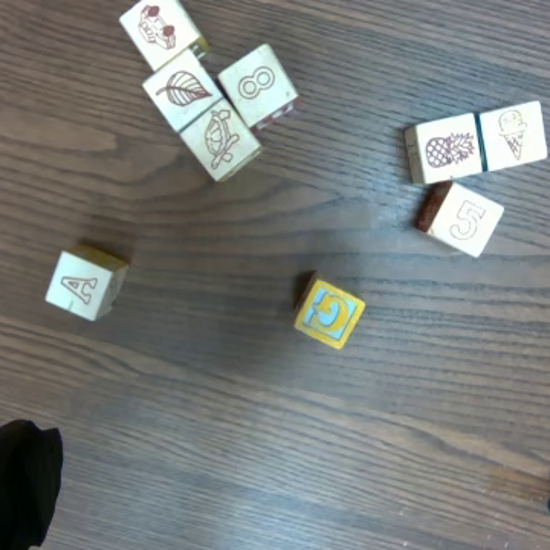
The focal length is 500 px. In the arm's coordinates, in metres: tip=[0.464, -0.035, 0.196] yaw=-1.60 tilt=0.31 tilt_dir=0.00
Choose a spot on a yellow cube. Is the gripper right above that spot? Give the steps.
Yellow cube: at (332, 307)
Where the gripper would land: (289, 283)
Offset right in the image ≈ 0.023 m
Offset up in the image ≈ -0.008 m
Image right, in the arm's axes = (cos(yaw), sin(yaw)) = (cos(-1.60), sin(-1.60)) = (-0.029, -1.000)
Image up, in the arm's axes = (-sin(yaw), cos(yaw)) = (1.000, -0.029)
Move = offset right × image right + offset up × image up = 0.023 × (-0.029, -1.000) + (-0.008) × (1.000, -0.029) = (-0.009, -0.023) m
New position = tip + move = (0.464, -0.035) + (-0.009, -0.023) = (0.455, -0.058) m
Length of the move = √((-0.009)² + (-0.023)²) = 0.025 m
Lined up (within 0.02 m)? 0.025 ≥ 0.02, so no
